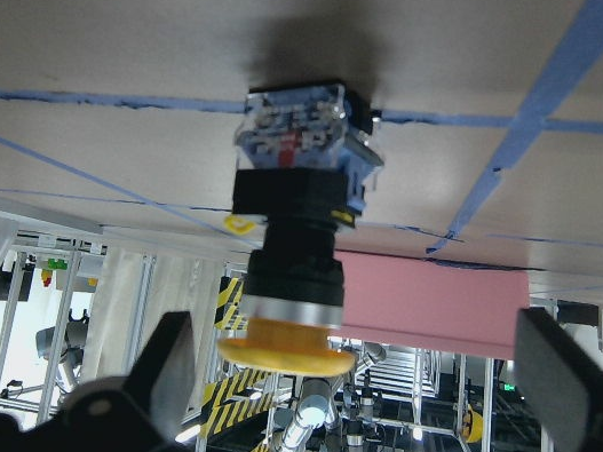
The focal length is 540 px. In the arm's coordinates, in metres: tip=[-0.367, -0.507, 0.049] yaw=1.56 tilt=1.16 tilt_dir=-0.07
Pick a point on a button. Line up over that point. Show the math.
Button: pixel (294, 242)
Going straight down, the gripper lands at: (352, 312)
Error right in the image: about -0.019 m
Error up in the image: about 0.010 m
Image right, in the arm's axes = (cos(yaw), sin(yaw)) = (cos(1.56), sin(1.56)) = (0.011, 1.000)
Image up, in the arm's axes = (-sin(yaw), cos(yaw)) = (-1.000, 0.011)
Move = error right * image right + error up * image up = -0.019 * (0.011, 1.000) + 0.010 * (-1.000, 0.011) = (-0.010, -0.019) m
Target = tip + move = (-0.367, -0.507) + (-0.010, -0.019) = (-0.377, -0.526) m
Length of the move = sqrt((-0.010)^2 + (-0.019)^2) = 0.021 m
Lined up before moving (within 0.02 m)? 0.021 >= 0.02, so no
